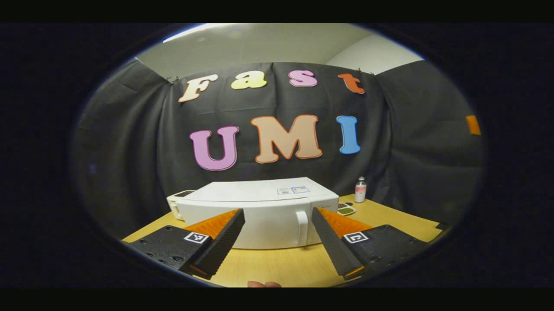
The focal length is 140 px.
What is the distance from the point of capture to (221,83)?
27.70 inches

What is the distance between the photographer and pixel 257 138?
0.700 metres

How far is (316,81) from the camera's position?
2.374 ft

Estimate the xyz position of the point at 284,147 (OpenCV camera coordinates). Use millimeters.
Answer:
(39, -62, 705)

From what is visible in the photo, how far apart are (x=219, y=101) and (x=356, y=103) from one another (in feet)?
2.795

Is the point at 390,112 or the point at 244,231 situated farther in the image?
the point at 390,112

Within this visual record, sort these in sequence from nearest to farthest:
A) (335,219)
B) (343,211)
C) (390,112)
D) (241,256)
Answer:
(335,219) → (241,256) → (343,211) → (390,112)

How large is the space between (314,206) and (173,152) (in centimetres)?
86.2

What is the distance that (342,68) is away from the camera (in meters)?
0.705

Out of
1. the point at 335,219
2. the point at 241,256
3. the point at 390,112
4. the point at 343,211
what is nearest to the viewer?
the point at 335,219

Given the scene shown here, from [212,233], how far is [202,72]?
3.589ft

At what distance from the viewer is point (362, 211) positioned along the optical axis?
52.4 cm

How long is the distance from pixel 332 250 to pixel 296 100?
2.572 feet

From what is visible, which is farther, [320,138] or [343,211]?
[320,138]

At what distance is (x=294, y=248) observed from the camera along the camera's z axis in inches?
12.63

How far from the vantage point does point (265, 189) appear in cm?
40.5

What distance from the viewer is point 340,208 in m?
0.586

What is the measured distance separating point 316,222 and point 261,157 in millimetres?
589

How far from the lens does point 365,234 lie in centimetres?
6.7

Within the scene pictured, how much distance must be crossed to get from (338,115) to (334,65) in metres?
0.491

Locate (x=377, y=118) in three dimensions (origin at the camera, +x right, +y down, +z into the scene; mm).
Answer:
(645, -288, 677)

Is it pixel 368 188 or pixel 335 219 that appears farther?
pixel 368 188

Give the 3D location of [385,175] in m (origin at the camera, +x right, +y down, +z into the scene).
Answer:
(0.709, 0.130, 0.691)
